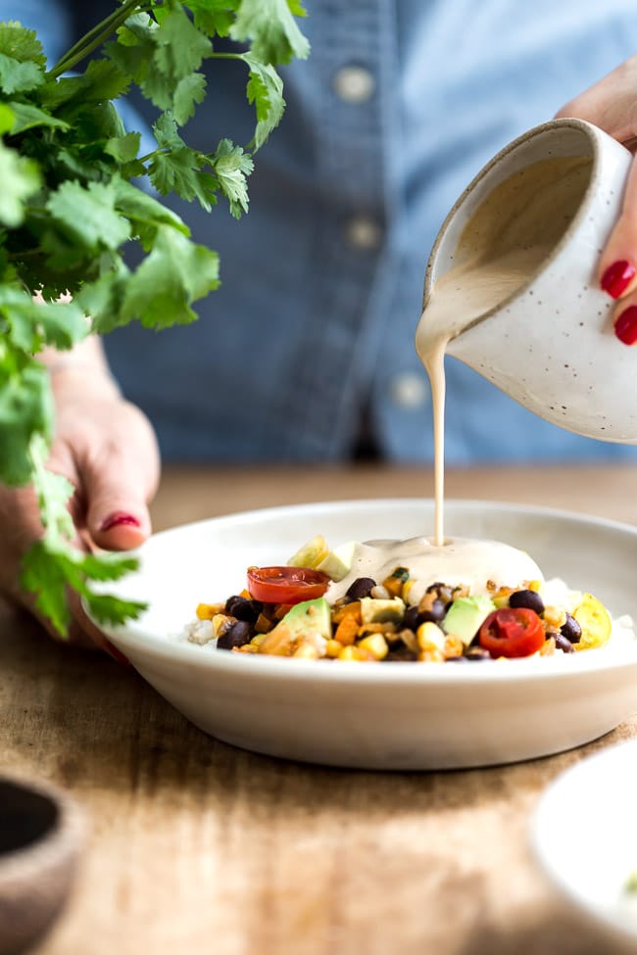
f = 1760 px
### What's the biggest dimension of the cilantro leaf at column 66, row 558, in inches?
2.0 inches

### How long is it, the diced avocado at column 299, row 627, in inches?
1.0 inches

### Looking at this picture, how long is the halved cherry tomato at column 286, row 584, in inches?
1.0 inches

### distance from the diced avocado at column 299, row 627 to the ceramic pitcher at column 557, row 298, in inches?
5.0 inches

